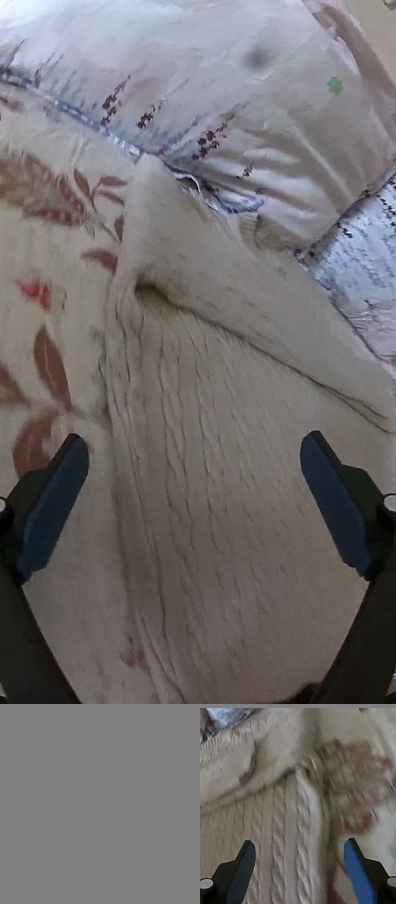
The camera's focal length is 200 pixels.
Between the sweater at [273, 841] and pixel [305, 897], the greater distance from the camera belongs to the sweater at [273, 841].
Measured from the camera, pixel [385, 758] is 166 mm away.
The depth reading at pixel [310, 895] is 133 mm.
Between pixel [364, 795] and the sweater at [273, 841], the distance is 86 mm.
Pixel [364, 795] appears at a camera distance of 160 mm.
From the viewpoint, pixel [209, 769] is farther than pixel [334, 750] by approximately 101 mm.
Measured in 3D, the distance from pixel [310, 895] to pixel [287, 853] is 40 mm.
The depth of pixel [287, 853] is 161 mm.
